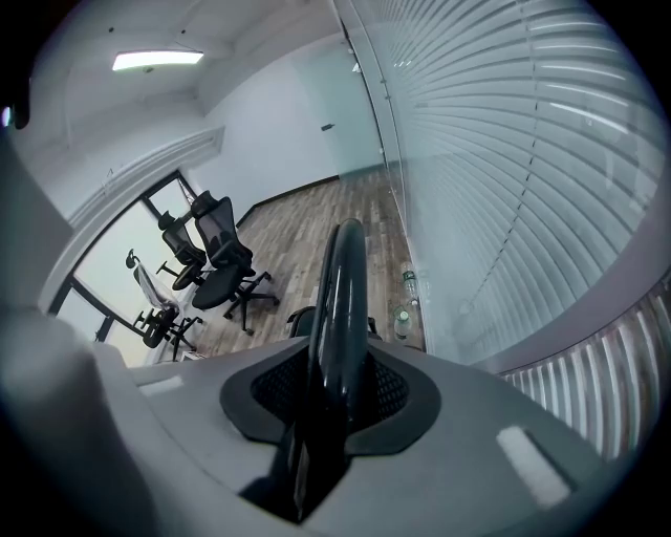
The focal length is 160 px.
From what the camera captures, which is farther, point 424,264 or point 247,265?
point 247,265

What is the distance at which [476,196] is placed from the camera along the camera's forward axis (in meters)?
0.220

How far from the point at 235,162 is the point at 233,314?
2965mm

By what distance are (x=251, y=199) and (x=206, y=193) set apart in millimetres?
2480

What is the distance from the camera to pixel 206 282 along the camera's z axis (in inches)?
44.94

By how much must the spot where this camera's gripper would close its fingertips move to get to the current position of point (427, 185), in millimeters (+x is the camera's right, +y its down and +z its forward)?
(351, -344, 401)

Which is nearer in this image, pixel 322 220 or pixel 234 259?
pixel 234 259

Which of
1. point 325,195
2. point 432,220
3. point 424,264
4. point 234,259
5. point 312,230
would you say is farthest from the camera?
point 325,195

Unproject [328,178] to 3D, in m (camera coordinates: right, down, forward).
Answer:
(-0.124, -1.574, 2.750)

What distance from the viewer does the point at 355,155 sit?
2.328 meters

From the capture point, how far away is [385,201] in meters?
1.799

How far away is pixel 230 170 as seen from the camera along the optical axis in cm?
268.3

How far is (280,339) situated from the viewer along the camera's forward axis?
3.624ft

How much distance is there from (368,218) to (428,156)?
1298 millimetres

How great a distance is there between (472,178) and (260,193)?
3.687 metres

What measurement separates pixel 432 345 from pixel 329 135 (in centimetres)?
289.9

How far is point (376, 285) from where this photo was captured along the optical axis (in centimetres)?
114.6

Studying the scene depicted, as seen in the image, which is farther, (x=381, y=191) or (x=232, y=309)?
(x=381, y=191)

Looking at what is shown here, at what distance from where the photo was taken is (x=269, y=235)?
222.6 cm

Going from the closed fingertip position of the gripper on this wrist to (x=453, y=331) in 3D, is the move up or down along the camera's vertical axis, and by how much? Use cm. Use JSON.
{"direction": "down", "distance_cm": 17.8}

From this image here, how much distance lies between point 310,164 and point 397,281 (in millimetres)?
2563

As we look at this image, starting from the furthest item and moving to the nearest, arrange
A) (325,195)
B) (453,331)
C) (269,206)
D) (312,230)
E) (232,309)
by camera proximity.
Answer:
(269,206), (325,195), (312,230), (232,309), (453,331)

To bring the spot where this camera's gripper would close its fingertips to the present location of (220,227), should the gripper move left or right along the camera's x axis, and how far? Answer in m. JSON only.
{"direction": "left", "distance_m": 0.987}

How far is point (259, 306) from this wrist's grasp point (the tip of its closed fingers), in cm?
149.9

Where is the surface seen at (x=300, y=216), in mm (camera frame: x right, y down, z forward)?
(-524, -693, 2281)

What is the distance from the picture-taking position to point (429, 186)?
48.7cm

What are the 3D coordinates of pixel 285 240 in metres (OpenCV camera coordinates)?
(-0.642, -0.285, 1.975)
